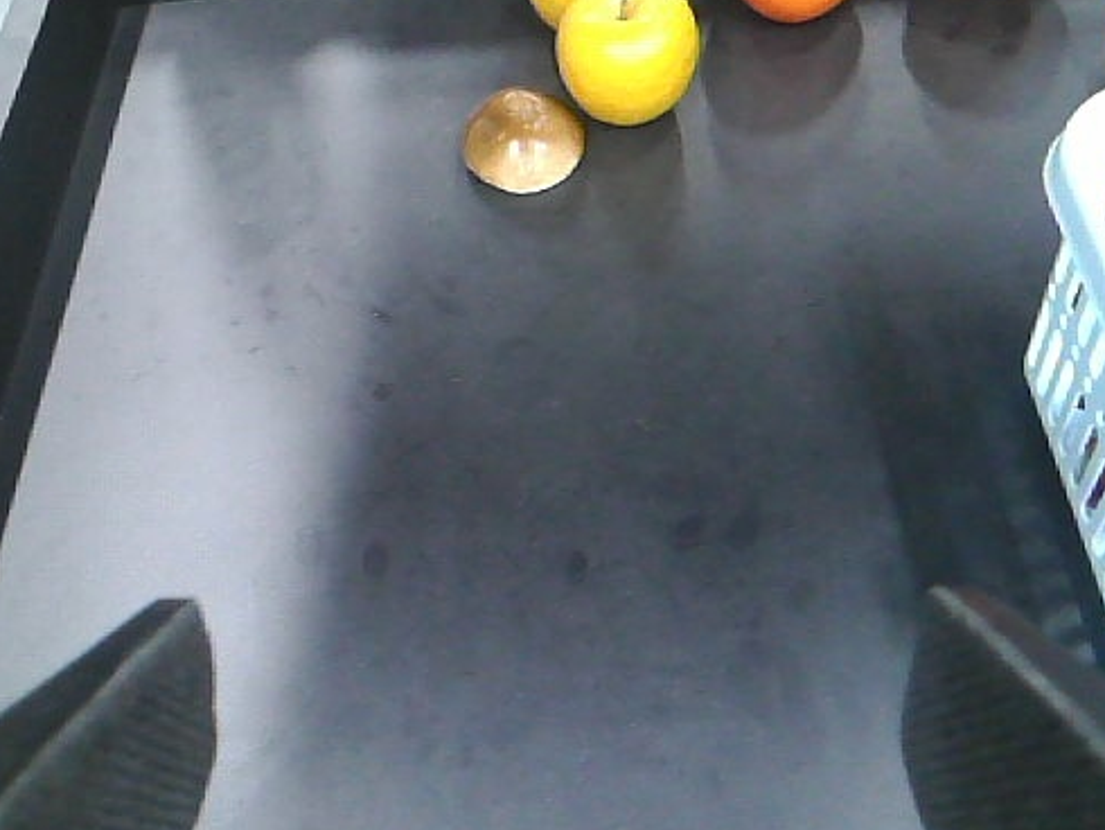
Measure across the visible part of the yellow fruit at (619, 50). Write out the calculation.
Actual size: about 7.7 cm
Edges: (558, 50), (697, 50)
Size in pixels = 697 - 558 = 139 px
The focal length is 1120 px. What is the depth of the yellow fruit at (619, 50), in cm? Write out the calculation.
Depth = focal length * actual size / size in pixels = 1120 * 7.7 / 139 = 62.0 cm
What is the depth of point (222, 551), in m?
0.51
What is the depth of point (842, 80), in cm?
66.1
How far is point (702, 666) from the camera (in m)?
0.46
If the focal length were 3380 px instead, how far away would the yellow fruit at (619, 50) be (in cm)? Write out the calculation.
Depth = focal length * actual size / size in pixels = 3380 * 7.7 / 139 = 187.2 cm
